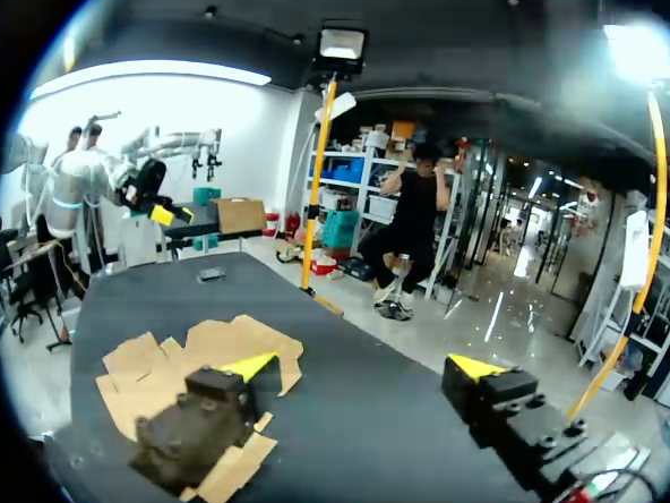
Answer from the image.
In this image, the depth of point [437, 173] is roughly 5 ft.
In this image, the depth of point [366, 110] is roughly 11 ft.
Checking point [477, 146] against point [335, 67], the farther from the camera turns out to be point [477, 146].
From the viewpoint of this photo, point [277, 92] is 10 ft away.
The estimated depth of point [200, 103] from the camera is 8 ft.
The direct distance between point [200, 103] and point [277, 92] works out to 4 ft.
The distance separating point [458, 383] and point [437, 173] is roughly 6 ft.
